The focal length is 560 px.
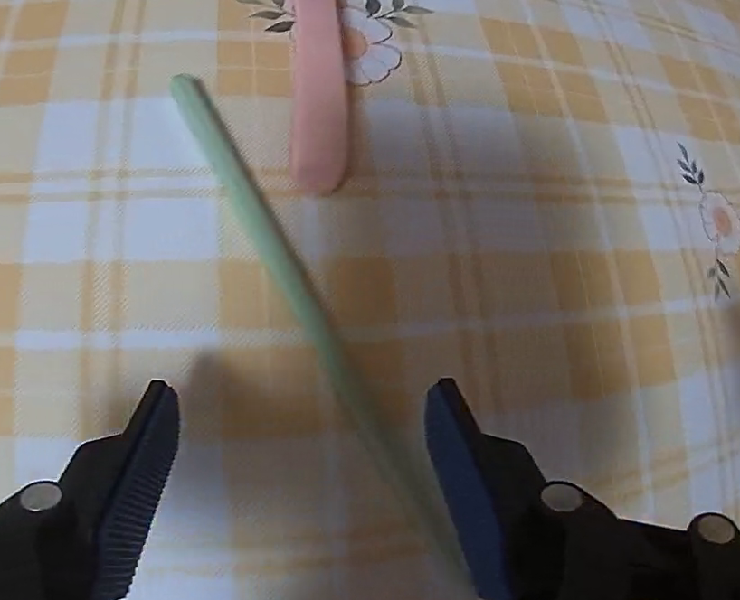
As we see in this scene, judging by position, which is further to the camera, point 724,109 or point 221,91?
point 724,109

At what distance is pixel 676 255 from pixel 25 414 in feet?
0.737

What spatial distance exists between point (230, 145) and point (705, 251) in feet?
0.617

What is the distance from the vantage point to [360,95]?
0.175 meters

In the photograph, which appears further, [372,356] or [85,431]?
[372,356]

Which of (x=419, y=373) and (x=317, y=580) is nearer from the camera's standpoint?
(x=317, y=580)

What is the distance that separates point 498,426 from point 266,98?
4.82 inches

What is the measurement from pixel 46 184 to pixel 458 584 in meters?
0.163

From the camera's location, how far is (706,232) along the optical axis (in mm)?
204

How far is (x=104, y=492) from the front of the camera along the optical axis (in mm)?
77

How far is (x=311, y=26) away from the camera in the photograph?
6.16 inches

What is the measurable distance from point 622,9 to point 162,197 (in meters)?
0.242

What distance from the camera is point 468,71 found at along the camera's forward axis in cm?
19.1

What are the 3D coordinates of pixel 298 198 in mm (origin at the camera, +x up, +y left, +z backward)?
(29, 20, -159)

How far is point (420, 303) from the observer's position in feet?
0.524

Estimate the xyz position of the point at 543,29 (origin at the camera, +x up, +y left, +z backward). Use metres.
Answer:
(0.114, -0.078, -0.212)

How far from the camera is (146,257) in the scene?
142 mm

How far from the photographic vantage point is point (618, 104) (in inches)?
8.28

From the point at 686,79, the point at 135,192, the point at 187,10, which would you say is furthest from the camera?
the point at 686,79

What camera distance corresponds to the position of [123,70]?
156 millimetres

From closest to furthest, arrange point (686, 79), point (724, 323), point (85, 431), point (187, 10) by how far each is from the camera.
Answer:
point (85, 431)
point (187, 10)
point (724, 323)
point (686, 79)

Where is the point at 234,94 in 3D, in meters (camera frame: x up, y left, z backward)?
(0.065, 0.042, -0.163)

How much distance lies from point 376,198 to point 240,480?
0.295 ft
